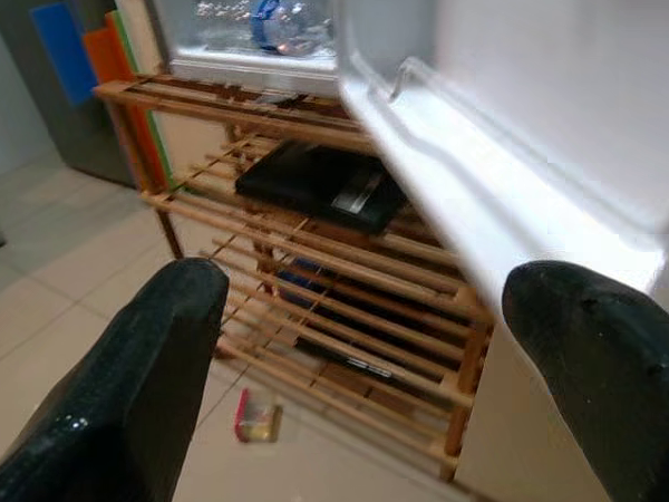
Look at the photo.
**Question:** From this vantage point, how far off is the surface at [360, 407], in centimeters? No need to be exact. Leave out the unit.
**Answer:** 88

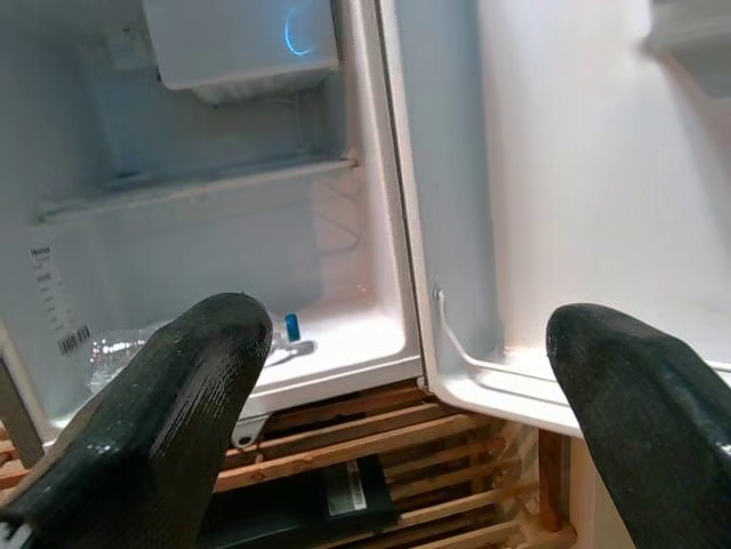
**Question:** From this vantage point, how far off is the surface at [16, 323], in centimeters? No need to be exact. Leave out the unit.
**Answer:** 40

